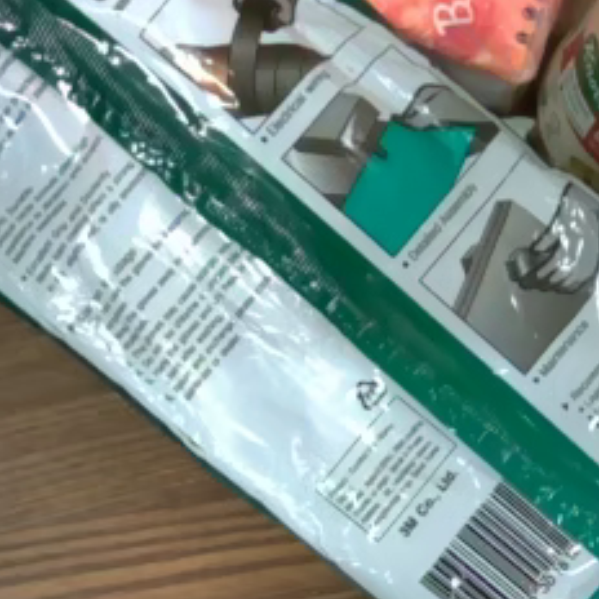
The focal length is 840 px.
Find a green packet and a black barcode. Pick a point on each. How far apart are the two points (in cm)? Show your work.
Green packet: at (476, 383), depth ≈ 22.4 cm
Black barcode: at (497, 566), depth ≈ 23.1 cm
Offset in the image plane ≈ 5.1 cm
Depth offset = 23.1 - 22.4 = 0.7 cm
Distance = √(offset in the image plane² + depth offset²) = √(5.1² + 0.7²) = 5.1 cm
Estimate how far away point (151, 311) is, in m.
0.220
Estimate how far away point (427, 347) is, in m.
0.222
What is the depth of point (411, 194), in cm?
21.8
